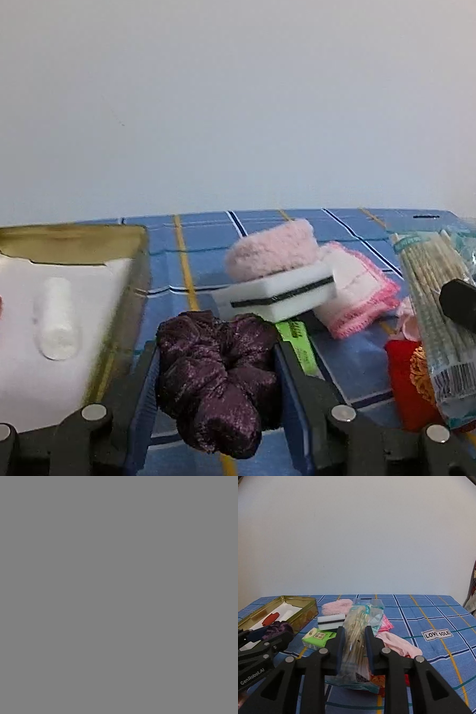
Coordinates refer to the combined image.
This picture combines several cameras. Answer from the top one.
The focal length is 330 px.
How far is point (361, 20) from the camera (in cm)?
31.8
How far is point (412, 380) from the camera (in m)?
0.155
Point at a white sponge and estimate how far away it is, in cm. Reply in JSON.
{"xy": [278, 298], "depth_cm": 19.6}
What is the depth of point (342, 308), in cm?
21.1
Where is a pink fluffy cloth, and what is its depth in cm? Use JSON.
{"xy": [272, 250], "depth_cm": 20.9}
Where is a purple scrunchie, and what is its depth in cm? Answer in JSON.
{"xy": [217, 378], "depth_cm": 9.1}
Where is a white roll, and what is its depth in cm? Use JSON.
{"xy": [58, 319], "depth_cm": 18.7}
